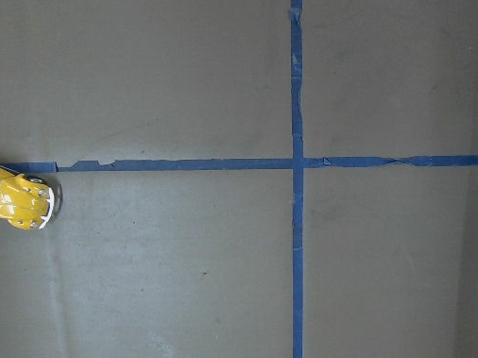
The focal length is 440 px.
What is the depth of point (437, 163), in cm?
41.2
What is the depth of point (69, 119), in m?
0.412
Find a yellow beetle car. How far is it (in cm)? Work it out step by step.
Location: (11, 196)
Edge pixels: (1, 217), (16, 172)
Size in the image = sqrt((16 - 1)**2 + (217 - 172)**2) = 47 px
Actual size ~ 4.4 cm
Depth = focal length * actual size / size in the image = 440 * 4.4 / 47 = 41.2 cm
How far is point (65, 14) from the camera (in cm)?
39.0
